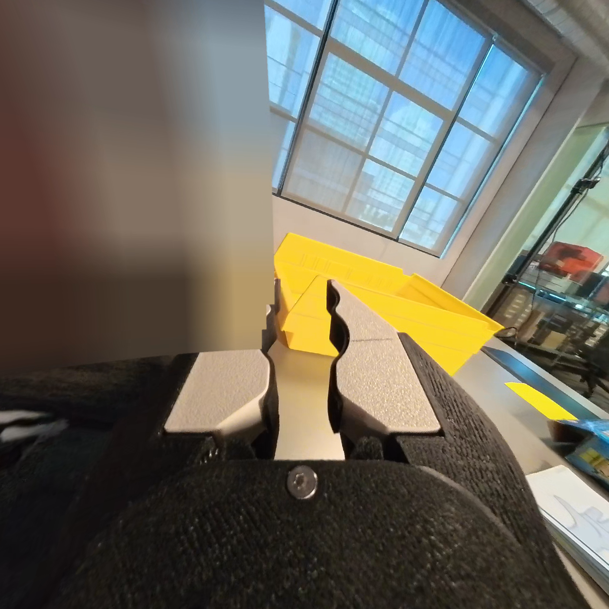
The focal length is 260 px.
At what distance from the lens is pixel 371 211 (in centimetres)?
301.5

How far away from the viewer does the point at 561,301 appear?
3306 mm

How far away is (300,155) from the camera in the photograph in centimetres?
262.7

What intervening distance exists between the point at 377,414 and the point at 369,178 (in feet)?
10.529

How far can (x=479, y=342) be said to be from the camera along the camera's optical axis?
0.352 metres

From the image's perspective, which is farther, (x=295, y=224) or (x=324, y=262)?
(x=295, y=224)

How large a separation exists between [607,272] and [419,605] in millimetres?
6232

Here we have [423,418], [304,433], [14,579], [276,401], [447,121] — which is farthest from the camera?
[447,121]

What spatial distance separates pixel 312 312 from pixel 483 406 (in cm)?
27.4

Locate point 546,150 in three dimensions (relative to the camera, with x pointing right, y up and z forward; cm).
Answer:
(253.2, 161.2, 267.5)

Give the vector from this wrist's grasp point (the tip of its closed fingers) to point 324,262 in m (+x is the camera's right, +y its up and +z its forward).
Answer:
(0.036, 0.063, 0.314)

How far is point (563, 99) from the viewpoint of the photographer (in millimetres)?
2632

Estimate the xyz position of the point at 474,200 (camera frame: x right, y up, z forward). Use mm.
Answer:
(2065, 1265, 3101)

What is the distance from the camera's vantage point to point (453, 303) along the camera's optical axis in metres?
0.424

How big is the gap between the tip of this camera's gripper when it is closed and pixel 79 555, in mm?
129

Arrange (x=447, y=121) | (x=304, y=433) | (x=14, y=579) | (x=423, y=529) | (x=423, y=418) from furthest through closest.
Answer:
(x=447, y=121), (x=304, y=433), (x=14, y=579), (x=423, y=418), (x=423, y=529)

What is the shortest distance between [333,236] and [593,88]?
274.1 centimetres

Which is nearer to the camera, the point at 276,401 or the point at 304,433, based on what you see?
the point at 276,401

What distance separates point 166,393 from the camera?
7.2 cm

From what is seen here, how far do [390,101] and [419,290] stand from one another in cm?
295.8

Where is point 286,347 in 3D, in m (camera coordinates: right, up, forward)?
(-0.022, -0.052, 0.310)

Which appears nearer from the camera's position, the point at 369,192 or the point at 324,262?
the point at 324,262

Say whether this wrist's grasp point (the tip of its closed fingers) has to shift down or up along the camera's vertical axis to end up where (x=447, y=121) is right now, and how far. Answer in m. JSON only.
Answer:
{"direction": "up", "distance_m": 1.957}

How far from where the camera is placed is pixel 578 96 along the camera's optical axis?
2.504 metres

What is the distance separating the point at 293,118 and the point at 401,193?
1.438 m

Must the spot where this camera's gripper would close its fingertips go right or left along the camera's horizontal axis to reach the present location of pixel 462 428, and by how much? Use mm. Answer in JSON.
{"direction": "right", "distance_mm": 40}

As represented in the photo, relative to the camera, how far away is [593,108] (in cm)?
247.0
